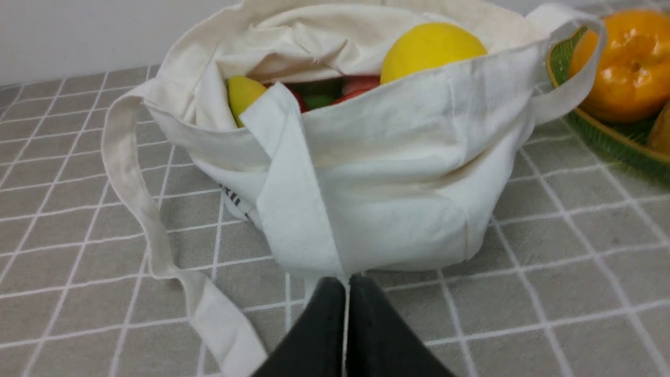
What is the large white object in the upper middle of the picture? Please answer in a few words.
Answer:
A white fabric bag
Estimate how far from the lens the bag seen at (x=398, y=183) is.
Answer:
Close to 238 millimetres.
Which of the point at (x=613, y=74) and the point at (x=103, y=97) is the camera farther from?
Answer:
My answer is the point at (x=103, y=97).
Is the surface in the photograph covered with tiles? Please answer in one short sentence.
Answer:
Yes, the surface is covered with grey tiles.
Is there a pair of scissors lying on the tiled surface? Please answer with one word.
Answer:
No
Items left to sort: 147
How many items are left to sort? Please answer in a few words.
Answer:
147 items
